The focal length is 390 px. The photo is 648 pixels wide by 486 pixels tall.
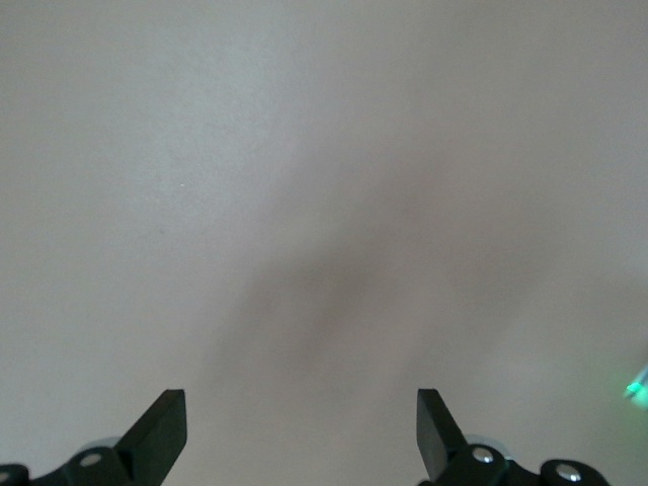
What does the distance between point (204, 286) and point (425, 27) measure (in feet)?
1.037

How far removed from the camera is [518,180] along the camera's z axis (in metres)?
0.401

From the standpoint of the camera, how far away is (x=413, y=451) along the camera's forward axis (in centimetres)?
42.6

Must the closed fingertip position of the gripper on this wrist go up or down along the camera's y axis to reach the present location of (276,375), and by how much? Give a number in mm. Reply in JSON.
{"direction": "down", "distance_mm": 65}

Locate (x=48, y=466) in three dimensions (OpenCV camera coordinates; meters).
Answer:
(-0.259, 0.203, 0.362)

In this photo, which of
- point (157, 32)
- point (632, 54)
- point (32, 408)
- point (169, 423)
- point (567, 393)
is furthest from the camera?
point (567, 393)

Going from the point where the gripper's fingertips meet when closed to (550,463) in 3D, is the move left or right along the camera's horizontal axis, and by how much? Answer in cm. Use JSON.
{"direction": "right", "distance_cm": 6.7}

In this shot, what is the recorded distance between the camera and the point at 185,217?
352 mm

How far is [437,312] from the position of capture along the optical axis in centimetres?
40.8

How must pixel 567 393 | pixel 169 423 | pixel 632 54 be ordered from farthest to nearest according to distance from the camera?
pixel 567 393 → pixel 632 54 → pixel 169 423

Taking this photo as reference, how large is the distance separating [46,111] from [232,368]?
0.274 m

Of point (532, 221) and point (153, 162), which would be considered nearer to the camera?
point (153, 162)

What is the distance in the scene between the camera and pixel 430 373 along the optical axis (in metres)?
0.417

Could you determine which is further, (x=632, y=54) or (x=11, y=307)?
(x=632, y=54)

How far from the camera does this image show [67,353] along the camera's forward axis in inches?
13.85

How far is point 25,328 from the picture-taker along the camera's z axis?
1.124ft

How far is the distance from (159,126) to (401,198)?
0.230 m

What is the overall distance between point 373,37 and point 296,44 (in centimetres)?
7.1

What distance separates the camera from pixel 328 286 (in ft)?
1.261

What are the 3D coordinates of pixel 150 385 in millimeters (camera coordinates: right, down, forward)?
(-167, 130, 369)

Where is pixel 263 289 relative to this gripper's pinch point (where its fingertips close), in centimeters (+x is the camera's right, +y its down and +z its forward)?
(-5.0, -2.3, 21.0)

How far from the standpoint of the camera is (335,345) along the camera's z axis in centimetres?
39.5

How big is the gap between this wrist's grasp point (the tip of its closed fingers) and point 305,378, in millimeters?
241

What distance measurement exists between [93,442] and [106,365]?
7.7cm

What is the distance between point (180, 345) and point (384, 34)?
345 mm

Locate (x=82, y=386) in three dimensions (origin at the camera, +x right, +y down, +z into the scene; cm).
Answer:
(-22.6, 12.8, 35.8)

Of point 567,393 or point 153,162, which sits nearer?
point 153,162
